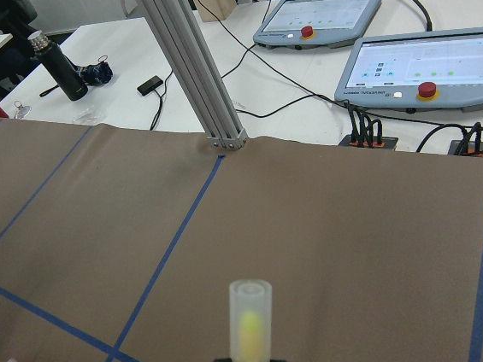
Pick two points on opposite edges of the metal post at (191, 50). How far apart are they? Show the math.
Real span ≈ 6.7 cm
Opposite edges: (168, 63), (206, 42)
Span in pixels = √((206 - 168)² + (63 - 42)²) = 43 px
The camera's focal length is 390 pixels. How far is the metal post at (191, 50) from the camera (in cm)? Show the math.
Distance = focal length · real span / span in pixels = 390 · 6.7 / 43 = 60.8 cm
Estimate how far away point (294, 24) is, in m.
1.053
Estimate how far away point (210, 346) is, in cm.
48.5
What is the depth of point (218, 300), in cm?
52.1
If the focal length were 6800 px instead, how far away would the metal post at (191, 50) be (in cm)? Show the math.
Distance = focal length · real span / span in pixels = 6800 · 6.7 / 43 = 1059.5 cm
